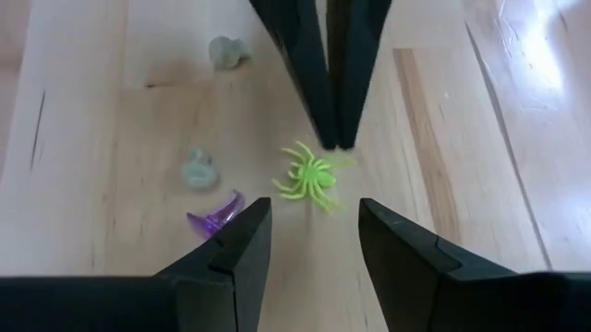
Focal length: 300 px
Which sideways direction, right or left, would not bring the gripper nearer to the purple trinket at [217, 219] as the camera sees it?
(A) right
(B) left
(A) right
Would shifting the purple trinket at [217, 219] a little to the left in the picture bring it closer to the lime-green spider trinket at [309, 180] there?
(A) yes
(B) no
(B) no
